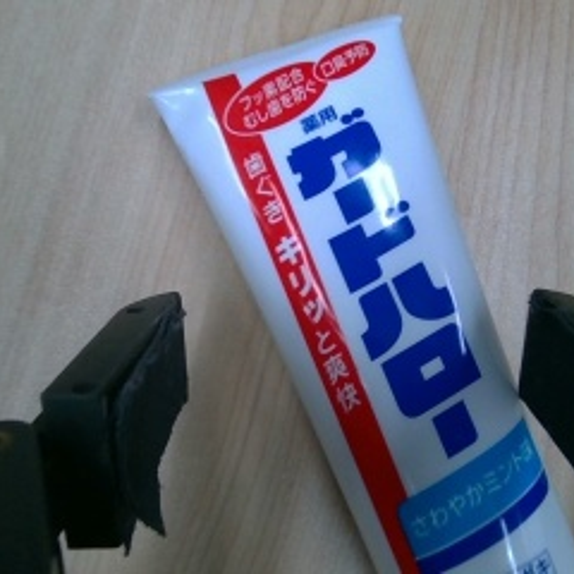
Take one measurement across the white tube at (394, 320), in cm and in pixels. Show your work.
Actual span ≈ 4.3 cm
Edge pixels: (285, 357), (482, 291)
Span in the image = √((482 − 285)² + (357 − 291)²) = 208 px
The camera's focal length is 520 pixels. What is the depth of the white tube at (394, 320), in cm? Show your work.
Depth = focal length × actual span / span in the image = 520 × 4.3 / 208 = 10.8 cm
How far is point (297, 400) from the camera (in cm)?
12.7
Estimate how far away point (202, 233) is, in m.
0.126
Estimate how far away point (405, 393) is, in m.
0.104
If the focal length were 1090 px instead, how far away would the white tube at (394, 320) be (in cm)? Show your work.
Depth = focal length × actual span / span in the image = 1090 × 4.3 / 208 = 22.5 cm
